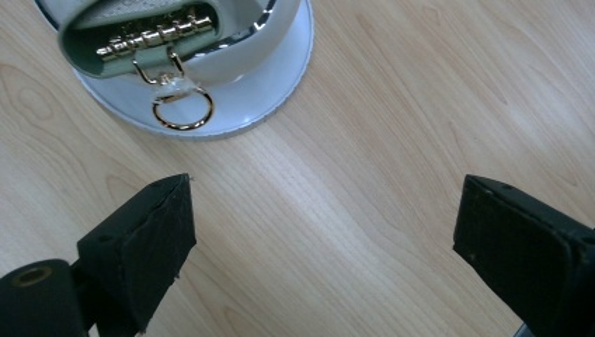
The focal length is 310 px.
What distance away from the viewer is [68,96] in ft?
0.659

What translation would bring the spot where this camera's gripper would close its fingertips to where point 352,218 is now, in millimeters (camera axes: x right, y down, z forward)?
(33, 31, 118)

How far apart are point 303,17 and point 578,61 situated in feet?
0.895

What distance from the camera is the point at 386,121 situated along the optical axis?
244 mm

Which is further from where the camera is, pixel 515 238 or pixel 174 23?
pixel 174 23

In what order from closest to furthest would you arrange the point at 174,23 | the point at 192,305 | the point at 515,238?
the point at 515,238, the point at 174,23, the point at 192,305

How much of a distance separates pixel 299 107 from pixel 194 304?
15.6cm

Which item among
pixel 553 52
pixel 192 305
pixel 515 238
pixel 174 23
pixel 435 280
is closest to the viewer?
pixel 515 238

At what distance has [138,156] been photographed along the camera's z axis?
20.5 centimetres

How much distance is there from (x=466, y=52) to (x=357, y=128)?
128 millimetres

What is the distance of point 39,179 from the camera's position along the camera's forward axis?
7.58 inches

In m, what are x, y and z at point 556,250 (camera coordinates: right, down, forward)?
(0.052, 0.017, 0.061)

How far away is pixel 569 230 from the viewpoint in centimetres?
6.1

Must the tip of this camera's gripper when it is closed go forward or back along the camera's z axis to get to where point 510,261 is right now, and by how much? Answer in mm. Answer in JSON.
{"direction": "back", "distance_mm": 39}

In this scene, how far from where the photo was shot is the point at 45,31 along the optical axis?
20.3cm

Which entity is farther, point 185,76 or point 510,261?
point 185,76

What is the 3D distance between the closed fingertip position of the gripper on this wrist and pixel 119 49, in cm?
10.0

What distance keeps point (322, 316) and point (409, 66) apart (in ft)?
0.685

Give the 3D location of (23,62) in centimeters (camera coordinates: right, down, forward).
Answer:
(-17.9, -6.9, 19.8)

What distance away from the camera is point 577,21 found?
0.297m

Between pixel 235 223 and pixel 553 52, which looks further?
pixel 553 52

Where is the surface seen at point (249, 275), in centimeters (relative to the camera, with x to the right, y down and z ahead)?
(-3.3, 7.5, 21.1)

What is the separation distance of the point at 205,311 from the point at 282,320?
0.053m

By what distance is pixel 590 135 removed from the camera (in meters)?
0.284

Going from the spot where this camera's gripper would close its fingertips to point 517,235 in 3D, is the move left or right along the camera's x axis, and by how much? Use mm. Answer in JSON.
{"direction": "right", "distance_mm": 43}

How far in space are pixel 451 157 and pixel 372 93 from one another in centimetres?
8.5

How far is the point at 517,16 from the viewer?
283 millimetres
